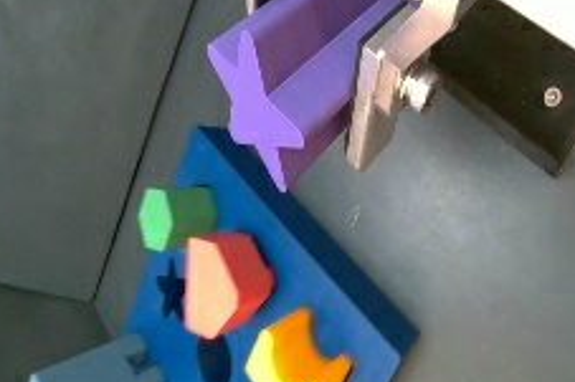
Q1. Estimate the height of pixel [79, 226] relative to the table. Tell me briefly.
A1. Its height is 3 cm.

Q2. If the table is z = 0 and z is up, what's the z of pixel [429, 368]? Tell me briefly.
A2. It's 0 cm up.

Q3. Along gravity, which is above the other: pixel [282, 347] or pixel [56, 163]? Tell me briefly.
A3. Pixel [282, 347] is higher.

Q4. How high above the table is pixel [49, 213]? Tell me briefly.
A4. It's 6 cm up.

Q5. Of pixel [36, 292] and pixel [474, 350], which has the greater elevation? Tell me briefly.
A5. Pixel [36, 292] is higher.

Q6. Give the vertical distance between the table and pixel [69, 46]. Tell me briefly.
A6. Its height is 8 cm.

